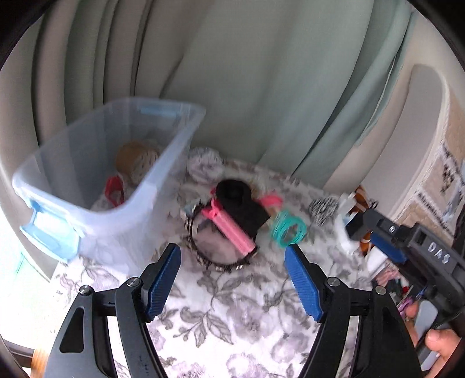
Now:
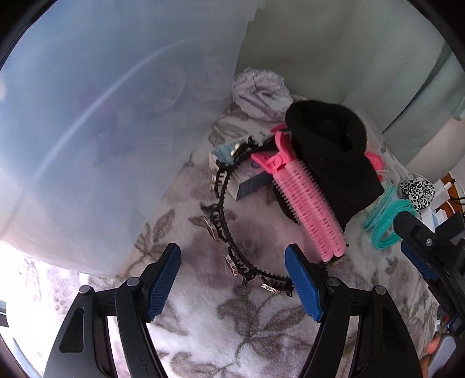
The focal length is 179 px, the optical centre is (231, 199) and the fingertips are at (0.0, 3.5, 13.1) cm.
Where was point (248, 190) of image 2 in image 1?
[202, 227]
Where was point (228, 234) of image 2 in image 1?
[196, 247]
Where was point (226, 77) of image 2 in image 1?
[184, 161]
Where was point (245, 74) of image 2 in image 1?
[194, 156]
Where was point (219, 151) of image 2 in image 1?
[185, 209]
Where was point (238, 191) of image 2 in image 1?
[197, 228]
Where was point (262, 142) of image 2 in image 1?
[206, 202]
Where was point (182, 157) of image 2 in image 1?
[165, 212]
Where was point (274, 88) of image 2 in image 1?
[212, 163]
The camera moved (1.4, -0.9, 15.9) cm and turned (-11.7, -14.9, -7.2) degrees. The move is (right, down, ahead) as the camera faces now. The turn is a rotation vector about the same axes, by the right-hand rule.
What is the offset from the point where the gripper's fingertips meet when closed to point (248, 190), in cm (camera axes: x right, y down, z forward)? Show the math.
Same point in image 1: (202, 227)
Lens distortion: small
Without the rotation = (202, 227) rotated by (11.7, 14.9, 7.2) degrees = (248, 189)
Disparity in y = 189 - 190 = -1 px, too small to triangulate
Estimated depth ≈ 15.2 cm
Right of the camera = (x - centre x) * depth / focal length = (248 - 231) * 15.2 / 179 = 1.4 cm
Down from the camera = (y - centre y) * depth / focal length = (190 - 199) * 15.2 / 179 = -0.8 cm
From the fingertips = (right, down, depth) - fingertips = (1.4, -0.8, 15.2) - (0.0, 3.5, 13.1) = (1.4, -4.3, 2.1) cm
Would the fingertips close on that exact spot? no
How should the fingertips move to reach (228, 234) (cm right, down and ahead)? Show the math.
Same point in image 1: (196, 247)
Lens distortion: too large to triangulate
Estimated depth ≈ 11.9 cm
Right of the camera = (x - centre x) * depth / focal length = (228 - 231) * 11.9 / 179 = -0.2 cm
Down from the camera = (y - centre y) * depth / focal length = (234 - 199) * 11.9 / 179 = 2.3 cm
From the fingertips = (right, down, depth) - fingertips = (-0.2, 2.3, 11.9) - (0.0, 3.5, 13.1) = (-0.2, -1.2, -1.2) cm
Would the fingertips close on that exact spot? maybe
